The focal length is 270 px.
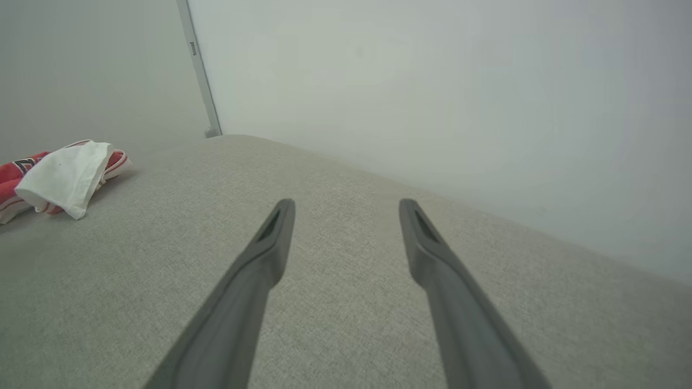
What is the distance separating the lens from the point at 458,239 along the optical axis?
0.290 metres

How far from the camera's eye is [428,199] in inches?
14.56

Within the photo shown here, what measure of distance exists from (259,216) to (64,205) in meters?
0.249

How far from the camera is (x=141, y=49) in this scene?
705 mm

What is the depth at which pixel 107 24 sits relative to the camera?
62.7cm

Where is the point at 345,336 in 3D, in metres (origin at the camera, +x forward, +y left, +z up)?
(0.195, -0.001, -0.108)

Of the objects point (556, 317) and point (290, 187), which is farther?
point (290, 187)

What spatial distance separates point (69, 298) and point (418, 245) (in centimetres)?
32.1

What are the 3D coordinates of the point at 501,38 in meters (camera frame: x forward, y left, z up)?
(0.375, -0.228, 0.222)

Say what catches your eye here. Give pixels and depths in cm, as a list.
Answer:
- garment (64, 179): 32.8 cm

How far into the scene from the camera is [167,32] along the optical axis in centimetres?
74.0

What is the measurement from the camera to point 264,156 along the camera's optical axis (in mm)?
478

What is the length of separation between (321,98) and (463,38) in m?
0.320

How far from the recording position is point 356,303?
0.218 metres

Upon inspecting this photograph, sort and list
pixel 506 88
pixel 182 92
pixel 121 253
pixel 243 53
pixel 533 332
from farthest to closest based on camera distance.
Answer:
pixel 182 92, pixel 243 53, pixel 506 88, pixel 121 253, pixel 533 332

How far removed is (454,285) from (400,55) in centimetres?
48.6

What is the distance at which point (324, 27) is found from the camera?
536mm

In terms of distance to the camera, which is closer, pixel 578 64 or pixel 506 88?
pixel 578 64
